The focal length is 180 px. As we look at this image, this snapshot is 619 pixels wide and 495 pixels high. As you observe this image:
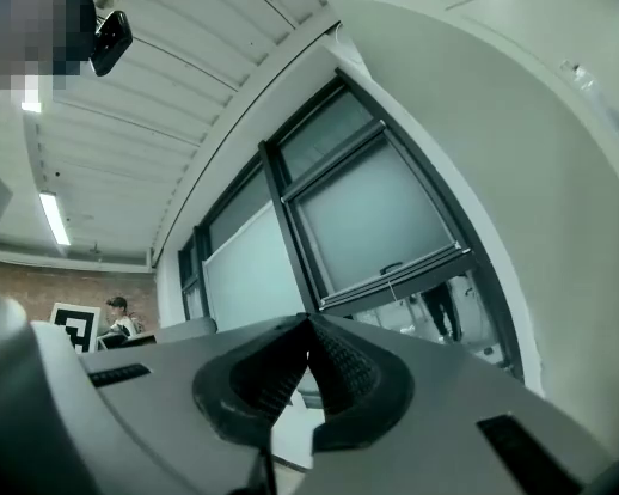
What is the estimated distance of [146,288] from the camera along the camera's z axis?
9.524 feet

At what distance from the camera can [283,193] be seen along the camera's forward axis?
1262 millimetres

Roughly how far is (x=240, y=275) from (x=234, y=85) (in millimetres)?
1777

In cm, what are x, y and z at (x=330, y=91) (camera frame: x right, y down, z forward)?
(18.0, -128.0, 116.4)

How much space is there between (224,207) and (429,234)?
218.8cm

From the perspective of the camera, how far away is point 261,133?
1.415m

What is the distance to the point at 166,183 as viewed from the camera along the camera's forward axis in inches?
71.71

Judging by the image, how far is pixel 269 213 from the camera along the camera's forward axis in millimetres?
1487

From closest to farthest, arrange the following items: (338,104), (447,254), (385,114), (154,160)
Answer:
(447,254) < (385,114) < (338,104) < (154,160)

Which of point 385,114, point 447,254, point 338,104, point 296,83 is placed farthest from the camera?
point 338,104

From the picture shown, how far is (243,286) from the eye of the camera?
1.675m

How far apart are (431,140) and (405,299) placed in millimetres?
787

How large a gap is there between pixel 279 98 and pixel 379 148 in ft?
3.038

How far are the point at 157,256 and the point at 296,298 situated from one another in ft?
10.604

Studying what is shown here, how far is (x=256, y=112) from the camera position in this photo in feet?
3.974

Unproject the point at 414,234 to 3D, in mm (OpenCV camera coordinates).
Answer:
(529, -54, 840)

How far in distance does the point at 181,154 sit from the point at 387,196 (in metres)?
2.085

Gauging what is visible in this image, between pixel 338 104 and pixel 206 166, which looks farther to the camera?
pixel 206 166

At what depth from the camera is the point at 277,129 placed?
143.8 cm

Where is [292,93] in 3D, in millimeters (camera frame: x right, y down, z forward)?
(-139, -1227, 1141)

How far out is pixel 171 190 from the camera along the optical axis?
77.14 inches

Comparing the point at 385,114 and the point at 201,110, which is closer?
the point at 385,114
